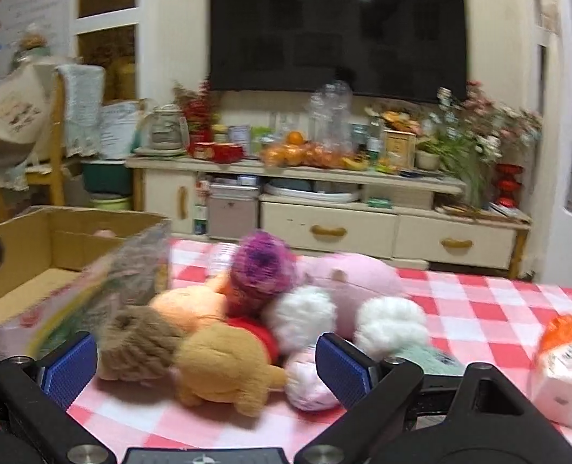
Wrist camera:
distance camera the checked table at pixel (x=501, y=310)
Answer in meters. 0.480 m.
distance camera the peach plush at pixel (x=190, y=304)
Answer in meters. 0.321 m.
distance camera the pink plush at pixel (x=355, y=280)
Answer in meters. 0.340 m.
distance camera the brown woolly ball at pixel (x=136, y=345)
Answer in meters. 0.256 m.
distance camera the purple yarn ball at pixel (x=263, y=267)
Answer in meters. 0.293 m.
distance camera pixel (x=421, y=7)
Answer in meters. 1.423 m.
